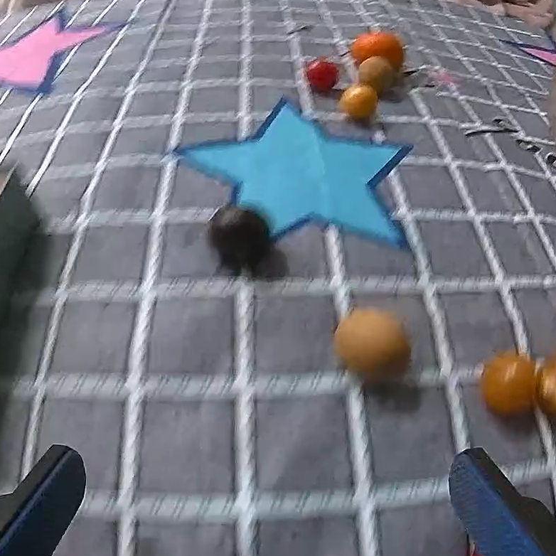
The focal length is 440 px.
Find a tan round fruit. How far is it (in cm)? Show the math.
Pixel: (372, 345)
Opposite edges: (333, 344), (409, 344)
Apparent size = 409 − 333 = 76 px
Actual size ≈ 2.6 cm
Distance = focal length × actual size ÷ apparent size = 440 × 2.6 ÷ 76 = 15.1 cm
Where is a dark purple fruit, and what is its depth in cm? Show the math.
Pixel: (238, 230)
Opposite edges: (210, 220), (266, 255)
Apparent size = √((266 − 210)² + (255 − 220)²) = 66 px
Actual size ≈ 2.6 cm
Distance = focal length × actual size ÷ apparent size = 440 × 2.6 ÷ 66 = 17.3 cm
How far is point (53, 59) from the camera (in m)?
0.304
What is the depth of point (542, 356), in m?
0.161
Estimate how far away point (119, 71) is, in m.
0.280
